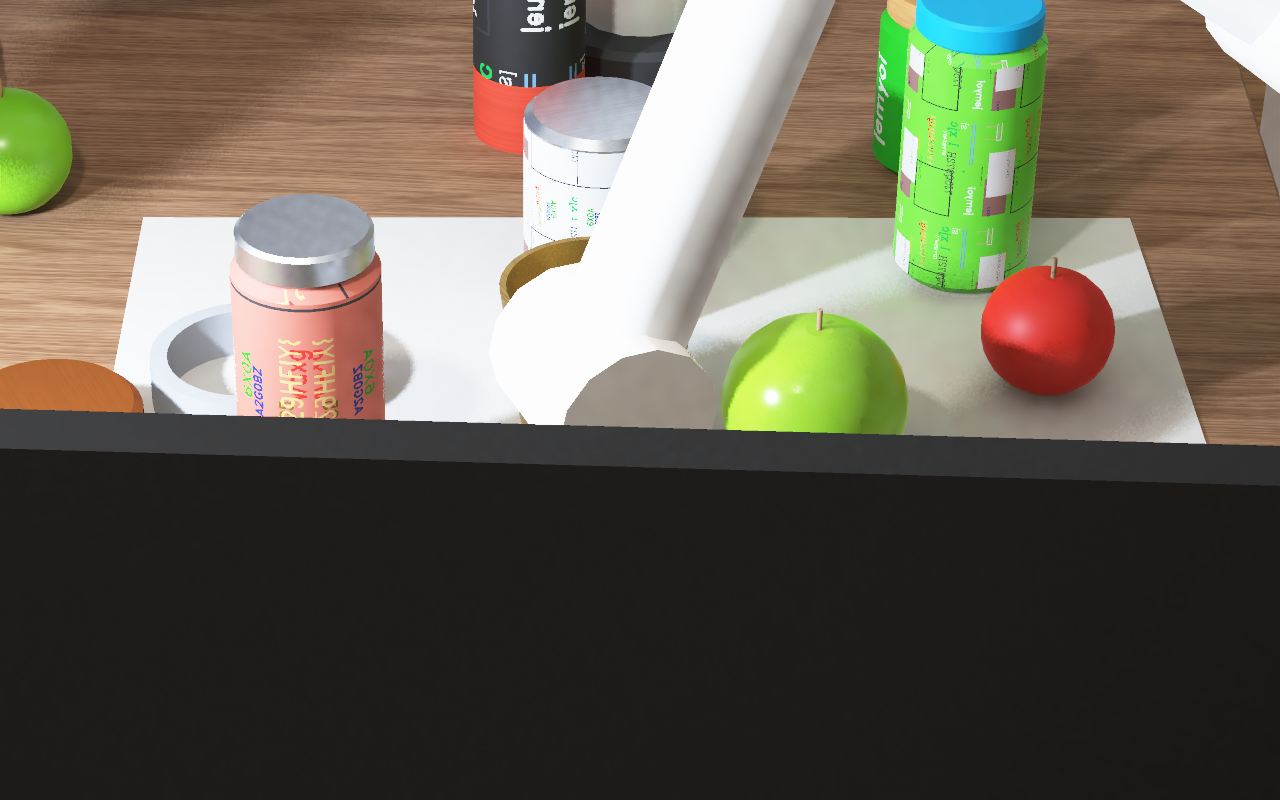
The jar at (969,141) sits 1.5 m from the camera.
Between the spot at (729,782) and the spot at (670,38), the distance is 0.9 m.
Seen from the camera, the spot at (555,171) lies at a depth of 1.5 m.
